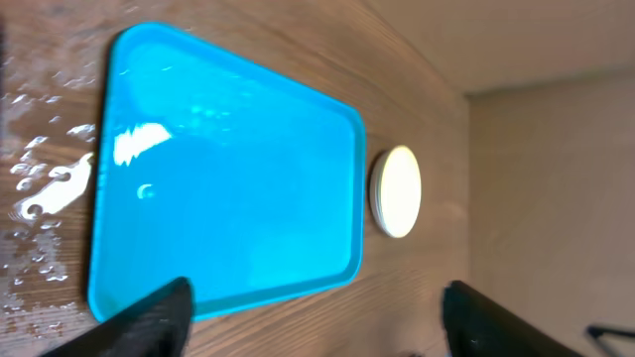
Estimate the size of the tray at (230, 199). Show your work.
Physical size ≈ 30.4 cm
Edge pixels: (221, 313), (242, 58)
Size in pixels = √((242 − 221)² + (313 − 58)²) = 256 px
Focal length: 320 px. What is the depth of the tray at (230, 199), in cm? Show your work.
Depth = focal length × physical size / size in pixels = 320 × 30.4 / 256 = 38.0 cm
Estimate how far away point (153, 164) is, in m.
0.32
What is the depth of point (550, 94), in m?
0.96
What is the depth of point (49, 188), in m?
0.26
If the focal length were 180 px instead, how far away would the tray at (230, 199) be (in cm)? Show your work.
Depth = focal length × physical size / size in pixels = 180 × 30.4 / 256 = 21.4 cm
